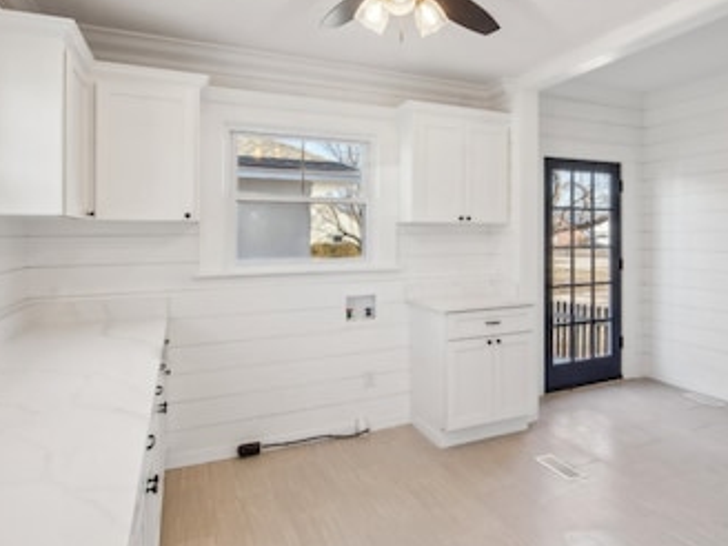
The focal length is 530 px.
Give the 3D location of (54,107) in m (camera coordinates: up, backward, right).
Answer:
(0.71, -2.61, -1.25)

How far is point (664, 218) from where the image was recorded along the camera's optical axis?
4550mm

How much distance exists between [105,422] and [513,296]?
2.99 metres

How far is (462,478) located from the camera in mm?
3101

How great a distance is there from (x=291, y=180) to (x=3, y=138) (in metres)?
1.64

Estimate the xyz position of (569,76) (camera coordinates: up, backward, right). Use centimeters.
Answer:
(139, -346, 146)

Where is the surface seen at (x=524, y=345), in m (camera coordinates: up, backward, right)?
(-0.53, -3.70, 1.20)

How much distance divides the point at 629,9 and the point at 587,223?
7.79 ft

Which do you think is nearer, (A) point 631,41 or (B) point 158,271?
(A) point 631,41

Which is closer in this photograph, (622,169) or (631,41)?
(631,41)

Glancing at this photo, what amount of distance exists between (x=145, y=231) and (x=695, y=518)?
3510 millimetres

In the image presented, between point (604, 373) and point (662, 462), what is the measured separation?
1822mm

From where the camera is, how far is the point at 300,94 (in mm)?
3863

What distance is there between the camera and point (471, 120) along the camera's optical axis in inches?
152

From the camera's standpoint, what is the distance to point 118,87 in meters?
3.27

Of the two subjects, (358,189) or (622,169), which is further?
(622,169)

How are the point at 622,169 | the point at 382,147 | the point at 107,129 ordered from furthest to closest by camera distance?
1. the point at 622,169
2. the point at 382,147
3. the point at 107,129

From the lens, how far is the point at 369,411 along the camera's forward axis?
4.01 m

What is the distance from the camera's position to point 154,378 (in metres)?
2.07

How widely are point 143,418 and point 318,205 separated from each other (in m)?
2.50

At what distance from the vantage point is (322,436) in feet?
12.8

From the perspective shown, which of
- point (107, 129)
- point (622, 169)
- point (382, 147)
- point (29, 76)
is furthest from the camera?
point (622, 169)

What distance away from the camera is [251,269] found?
3.77 m
